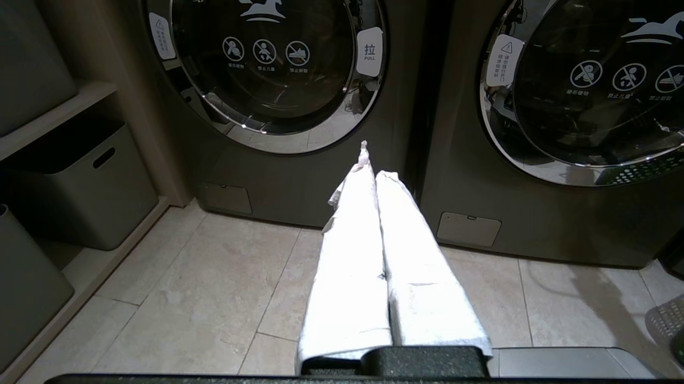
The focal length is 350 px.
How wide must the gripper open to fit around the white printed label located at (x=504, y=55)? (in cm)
About 5.6 cm, judging by the image.
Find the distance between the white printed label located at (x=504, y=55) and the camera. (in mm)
Estimated at 680 mm.
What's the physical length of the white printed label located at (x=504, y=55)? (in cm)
I'd guess 9.5 cm.
